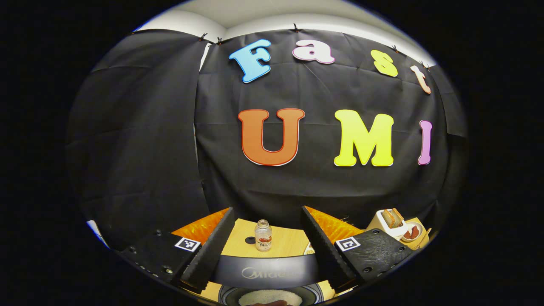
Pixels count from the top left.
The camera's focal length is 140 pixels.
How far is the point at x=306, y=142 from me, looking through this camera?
58 cm
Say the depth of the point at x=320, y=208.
60 cm
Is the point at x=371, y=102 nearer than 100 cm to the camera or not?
Yes
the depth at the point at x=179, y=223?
52 cm
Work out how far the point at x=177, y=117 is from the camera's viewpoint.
53 cm
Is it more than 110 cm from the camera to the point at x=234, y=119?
No
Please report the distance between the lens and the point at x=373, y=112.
50 cm
